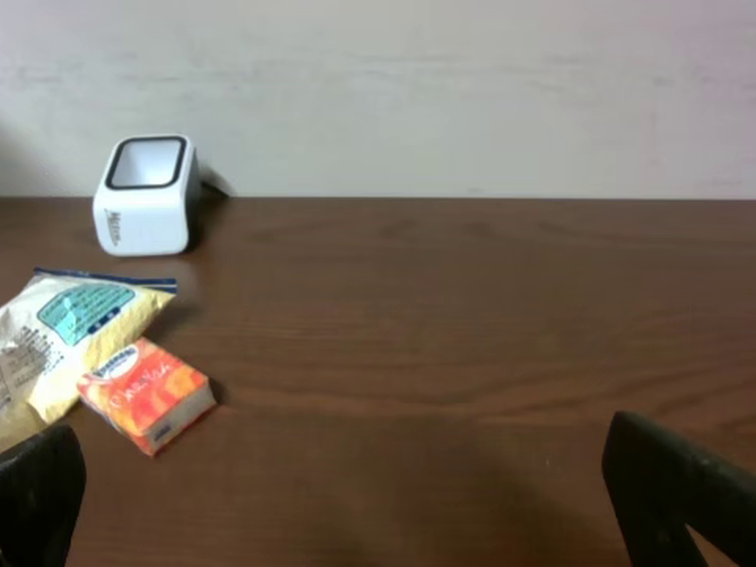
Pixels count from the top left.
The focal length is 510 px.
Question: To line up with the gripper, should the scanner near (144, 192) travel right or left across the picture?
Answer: right

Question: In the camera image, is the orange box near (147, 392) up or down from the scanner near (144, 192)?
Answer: down

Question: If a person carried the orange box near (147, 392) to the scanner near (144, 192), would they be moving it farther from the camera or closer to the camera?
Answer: farther

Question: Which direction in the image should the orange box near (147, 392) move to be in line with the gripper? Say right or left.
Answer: right

